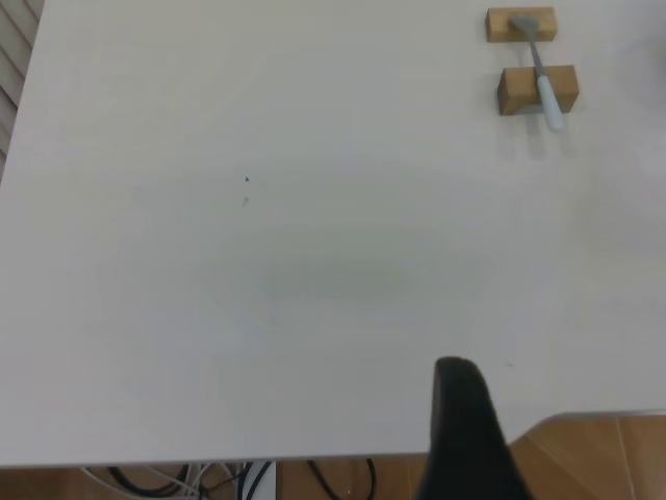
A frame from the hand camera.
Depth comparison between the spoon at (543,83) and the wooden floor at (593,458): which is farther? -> The wooden floor
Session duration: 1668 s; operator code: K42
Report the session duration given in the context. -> 1668 s
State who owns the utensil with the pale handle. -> Can't tell from the photo.
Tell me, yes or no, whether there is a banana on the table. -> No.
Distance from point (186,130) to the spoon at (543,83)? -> 0.31 m
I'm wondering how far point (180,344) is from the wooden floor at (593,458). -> 0.99 m
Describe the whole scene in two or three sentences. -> A mostly empty white tabletop is seen from above, with a utensil with a pale handle resting across two brown blocks near the upper right. A dark gripper part reaches in from the bottom edge. Below the table's edge, several cables and a brown floor are visible.
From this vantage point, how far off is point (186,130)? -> 0.57 m
